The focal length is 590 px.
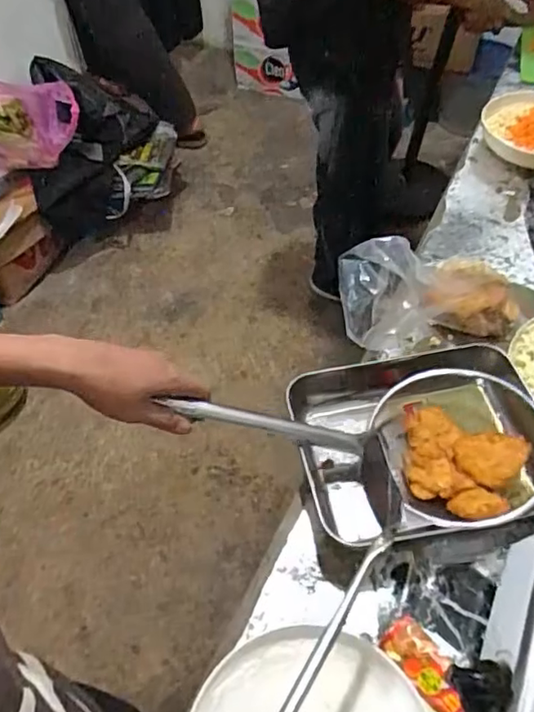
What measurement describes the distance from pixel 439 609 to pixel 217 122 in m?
2.35

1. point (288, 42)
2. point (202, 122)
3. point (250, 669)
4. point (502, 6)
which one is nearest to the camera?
point (250, 669)

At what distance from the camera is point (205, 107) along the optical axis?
2542 mm

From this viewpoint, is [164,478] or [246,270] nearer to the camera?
[164,478]

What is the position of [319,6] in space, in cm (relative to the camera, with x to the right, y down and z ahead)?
(11.0, -73.8, 119.1)

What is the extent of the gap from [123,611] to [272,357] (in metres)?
0.82

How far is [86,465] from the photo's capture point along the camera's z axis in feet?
5.27

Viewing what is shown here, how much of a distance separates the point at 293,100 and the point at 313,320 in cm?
124.8

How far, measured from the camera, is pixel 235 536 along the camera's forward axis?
4.745ft

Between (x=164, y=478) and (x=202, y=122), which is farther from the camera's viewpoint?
(x=202, y=122)

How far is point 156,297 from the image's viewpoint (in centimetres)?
205.0

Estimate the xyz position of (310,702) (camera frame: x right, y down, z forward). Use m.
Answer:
(0.035, 0.276, 0.494)

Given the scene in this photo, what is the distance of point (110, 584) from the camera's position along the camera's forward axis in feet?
4.66

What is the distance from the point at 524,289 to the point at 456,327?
0.13 m

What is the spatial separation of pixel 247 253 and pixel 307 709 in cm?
172.3

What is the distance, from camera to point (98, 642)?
1.34 m

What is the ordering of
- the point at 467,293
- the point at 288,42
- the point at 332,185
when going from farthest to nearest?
the point at 332,185 > the point at 288,42 > the point at 467,293

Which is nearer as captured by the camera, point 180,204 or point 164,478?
point 164,478

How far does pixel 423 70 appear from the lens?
218.8 cm

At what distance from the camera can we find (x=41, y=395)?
1.67 meters

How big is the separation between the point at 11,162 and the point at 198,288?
0.69 metres

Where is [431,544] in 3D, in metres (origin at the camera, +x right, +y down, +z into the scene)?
(0.156, 0.176, 0.571)

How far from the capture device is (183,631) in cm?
133.9
